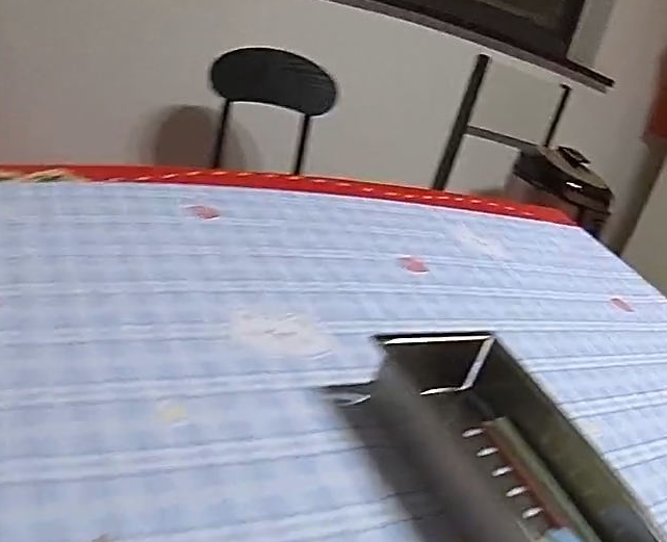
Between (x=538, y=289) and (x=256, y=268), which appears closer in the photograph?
(x=256, y=268)

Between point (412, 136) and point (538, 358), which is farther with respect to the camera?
point (412, 136)

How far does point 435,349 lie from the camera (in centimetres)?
37.7

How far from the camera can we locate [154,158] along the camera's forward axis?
133.8cm

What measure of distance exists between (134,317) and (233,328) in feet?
0.202

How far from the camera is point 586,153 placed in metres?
1.959

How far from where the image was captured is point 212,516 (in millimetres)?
262

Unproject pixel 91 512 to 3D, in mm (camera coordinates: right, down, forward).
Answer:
(-101, 100, 241)

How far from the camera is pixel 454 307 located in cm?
51.1

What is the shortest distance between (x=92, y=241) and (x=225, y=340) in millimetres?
139

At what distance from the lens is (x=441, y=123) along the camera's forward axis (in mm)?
1647

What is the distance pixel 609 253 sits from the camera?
80.0 centimetres

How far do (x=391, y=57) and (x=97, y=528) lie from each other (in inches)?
55.60

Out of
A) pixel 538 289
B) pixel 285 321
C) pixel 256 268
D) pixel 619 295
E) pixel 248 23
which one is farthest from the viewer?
pixel 248 23

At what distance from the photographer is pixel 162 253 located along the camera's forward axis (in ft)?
1.477

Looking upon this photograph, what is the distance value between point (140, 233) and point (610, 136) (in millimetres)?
1891

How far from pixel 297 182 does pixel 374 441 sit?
369mm

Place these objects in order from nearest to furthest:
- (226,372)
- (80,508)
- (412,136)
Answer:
(80,508) → (226,372) → (412,136)

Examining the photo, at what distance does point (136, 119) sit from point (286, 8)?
398mm

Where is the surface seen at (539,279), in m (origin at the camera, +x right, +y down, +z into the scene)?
(0.209, 0.003, 0.630)

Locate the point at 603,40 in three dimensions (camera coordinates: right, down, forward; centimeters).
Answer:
(83.1, -72.8, 175.4)

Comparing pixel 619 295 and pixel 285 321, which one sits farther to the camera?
pixel 619 295

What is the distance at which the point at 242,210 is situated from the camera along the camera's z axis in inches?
21.91
